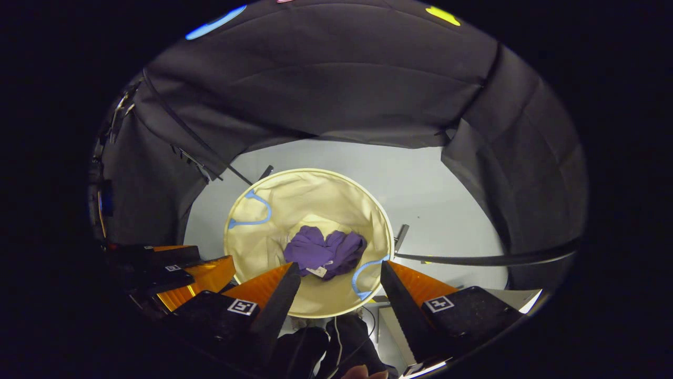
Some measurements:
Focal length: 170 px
**What's the z-distance of the floor at pixel column 436, row 194 from the camera, in inches? Answer in JSON.**
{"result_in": 29.8}

**How far away does point column 208, row 132 sit from the point where this was shot, in inches? Answer in JSON.**
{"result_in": 27.1}

**Point column 271, row 76 — depth, in inches? Answer in JSON.**
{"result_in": 18.5}

**Let me know whether point column 358, row 173 is farther from the camera than 20 inches. Answer in JSON.**
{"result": true}

**Depth estimate for point column 442, row 231, please. (Unit: inches) Answer in JSON.**
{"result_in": 27.0}

**How far is point column 408, row 81 from me, looking through this camera, in inches? Answer in JSON.**
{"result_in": 20.4}

